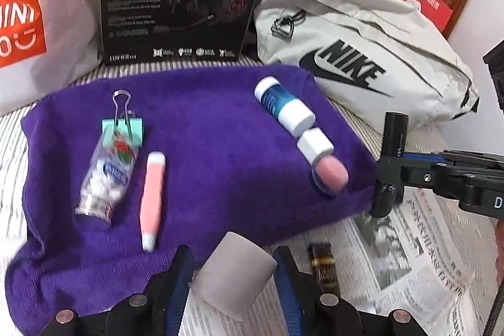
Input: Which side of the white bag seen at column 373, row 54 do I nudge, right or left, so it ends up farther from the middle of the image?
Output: left
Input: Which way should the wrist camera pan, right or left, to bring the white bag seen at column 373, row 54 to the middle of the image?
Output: right
